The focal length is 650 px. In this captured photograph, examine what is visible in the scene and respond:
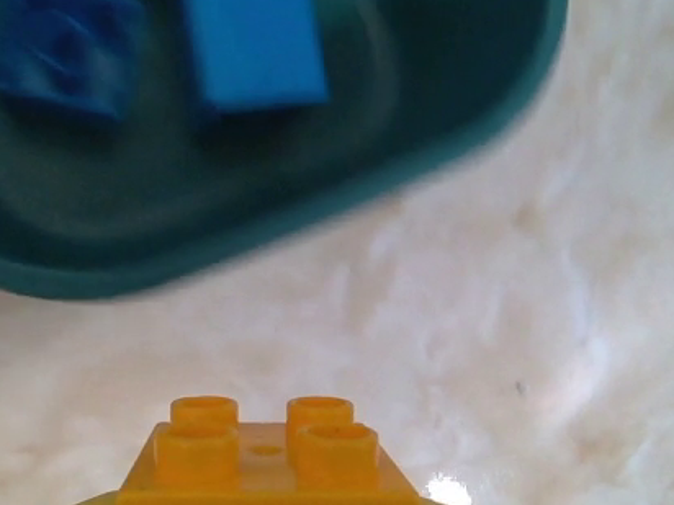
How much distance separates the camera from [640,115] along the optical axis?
253 millimetres

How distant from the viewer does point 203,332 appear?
0.19 metres

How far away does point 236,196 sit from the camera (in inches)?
7.35

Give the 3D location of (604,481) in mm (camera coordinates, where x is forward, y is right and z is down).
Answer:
(232, 93, 80)

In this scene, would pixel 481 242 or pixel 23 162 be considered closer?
pixel 23 162

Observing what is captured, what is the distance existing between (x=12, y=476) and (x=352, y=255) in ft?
0.39

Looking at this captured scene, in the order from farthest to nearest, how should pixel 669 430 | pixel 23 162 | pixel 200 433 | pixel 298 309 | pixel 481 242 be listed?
pixel 669 430
pixel 481 242
pixel 298 309
pixel 23 162
pixel 200 433

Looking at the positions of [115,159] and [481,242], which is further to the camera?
[481,242]

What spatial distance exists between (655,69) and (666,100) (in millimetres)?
12

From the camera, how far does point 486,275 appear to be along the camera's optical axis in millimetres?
223

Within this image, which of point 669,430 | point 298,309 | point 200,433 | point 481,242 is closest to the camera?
point 200,433

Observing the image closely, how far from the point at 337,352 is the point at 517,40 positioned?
10.0cm

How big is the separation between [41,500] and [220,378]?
0.197 feet

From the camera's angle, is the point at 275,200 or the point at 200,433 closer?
the point at 200,433

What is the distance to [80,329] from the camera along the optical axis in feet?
0.57

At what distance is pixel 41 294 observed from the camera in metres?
0.11

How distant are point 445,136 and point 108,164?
0.09 m

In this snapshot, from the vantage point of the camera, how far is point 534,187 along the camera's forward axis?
233mm

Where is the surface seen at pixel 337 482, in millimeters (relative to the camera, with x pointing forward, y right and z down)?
(64, 0, 23)

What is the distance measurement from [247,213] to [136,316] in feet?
0.14

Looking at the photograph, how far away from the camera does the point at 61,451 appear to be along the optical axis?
0.17m

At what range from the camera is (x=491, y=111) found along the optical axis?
0.490ft

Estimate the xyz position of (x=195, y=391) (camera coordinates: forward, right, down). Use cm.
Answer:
(18.4, -4.1, 4.1)
